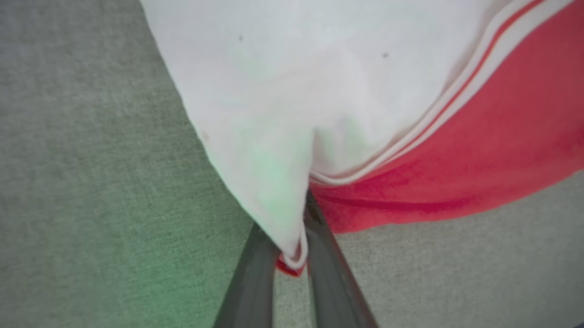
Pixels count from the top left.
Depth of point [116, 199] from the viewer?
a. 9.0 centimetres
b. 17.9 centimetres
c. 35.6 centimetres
a.
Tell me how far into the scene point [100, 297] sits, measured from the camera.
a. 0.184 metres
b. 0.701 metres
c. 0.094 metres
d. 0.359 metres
c.
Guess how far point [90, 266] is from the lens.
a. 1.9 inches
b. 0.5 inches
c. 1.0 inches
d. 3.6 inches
d.
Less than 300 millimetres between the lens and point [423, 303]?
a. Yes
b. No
a.
